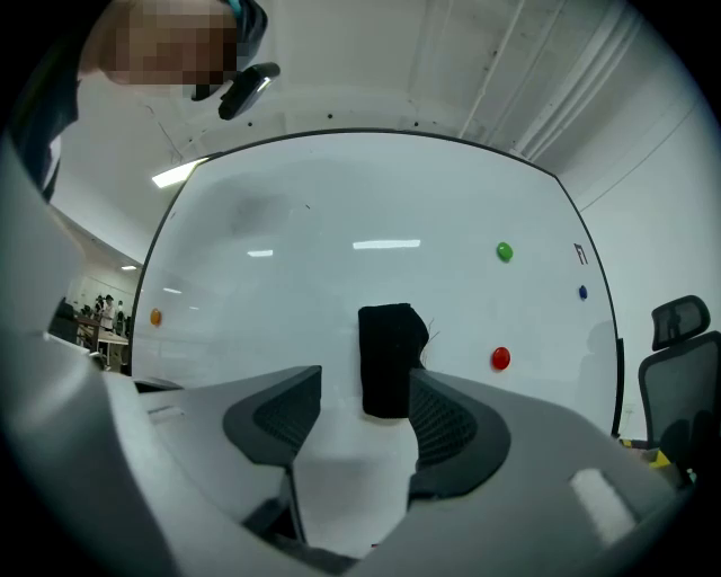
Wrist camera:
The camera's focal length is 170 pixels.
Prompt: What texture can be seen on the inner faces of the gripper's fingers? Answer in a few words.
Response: a fine, bumpy grid texture

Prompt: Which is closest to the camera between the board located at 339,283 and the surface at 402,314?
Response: surface at 402,314

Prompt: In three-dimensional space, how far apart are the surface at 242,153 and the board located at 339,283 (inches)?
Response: 18.4

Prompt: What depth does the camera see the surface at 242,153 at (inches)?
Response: 13.0

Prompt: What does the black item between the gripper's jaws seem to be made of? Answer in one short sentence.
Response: It seems to be made of soft black fabric.

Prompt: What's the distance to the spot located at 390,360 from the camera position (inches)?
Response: 6.4

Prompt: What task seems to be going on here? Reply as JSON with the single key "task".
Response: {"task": "wiping a whiteboard with a black cloth"}

